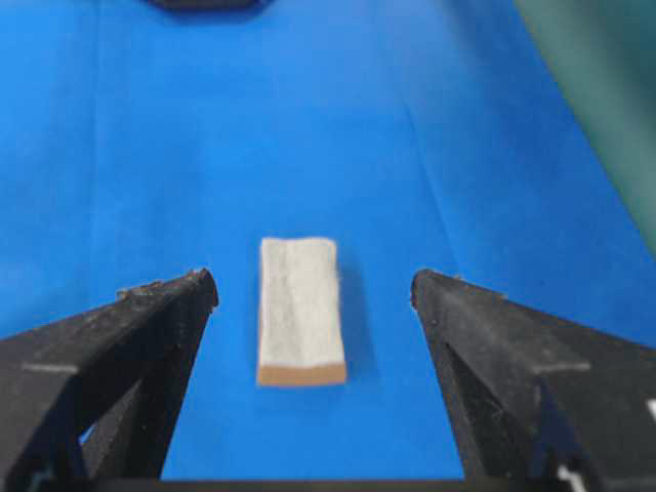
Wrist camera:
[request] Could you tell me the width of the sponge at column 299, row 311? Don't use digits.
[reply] two inches
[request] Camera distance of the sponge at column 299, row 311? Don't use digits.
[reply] eighteen inches
